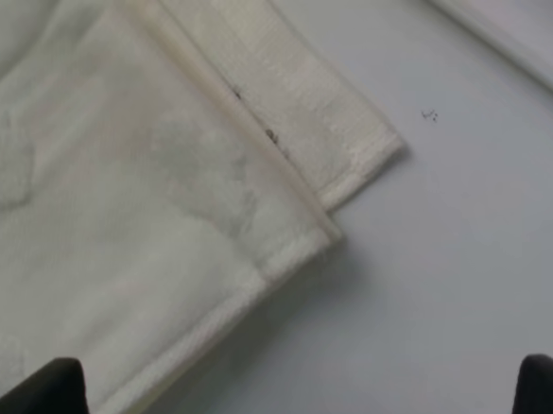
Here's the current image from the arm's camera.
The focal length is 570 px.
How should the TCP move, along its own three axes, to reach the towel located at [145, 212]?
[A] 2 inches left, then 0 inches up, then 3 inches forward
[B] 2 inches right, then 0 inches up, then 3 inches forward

[A]

